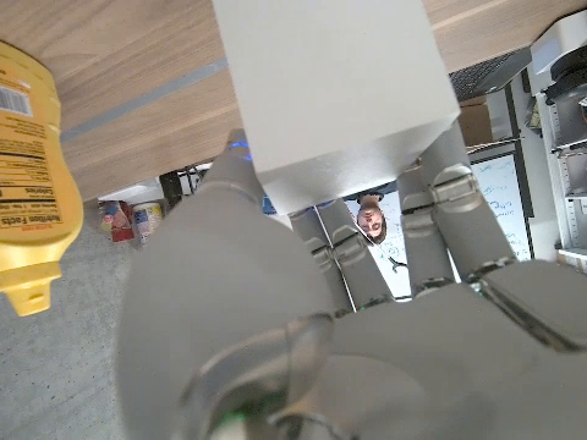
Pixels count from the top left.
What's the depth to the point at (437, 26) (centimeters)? Estimated at 32.9 centimeters.
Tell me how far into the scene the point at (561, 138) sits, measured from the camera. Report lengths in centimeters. About 165.8 centimeters from the camera.
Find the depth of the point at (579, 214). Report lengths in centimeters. Maybe 166.9 centimeters.
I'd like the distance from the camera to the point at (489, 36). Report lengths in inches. It's roughly 15.0 inches from the lens.
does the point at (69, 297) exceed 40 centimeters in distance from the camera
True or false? True.
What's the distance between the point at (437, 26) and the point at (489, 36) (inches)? Roughly 4.7 inches.
